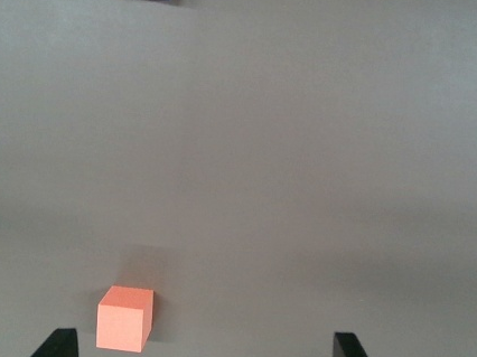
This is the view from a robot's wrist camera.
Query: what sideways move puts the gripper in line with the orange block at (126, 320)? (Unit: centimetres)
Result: 13.2 cm left.
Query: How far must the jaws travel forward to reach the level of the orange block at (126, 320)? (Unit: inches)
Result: 15.1 in.
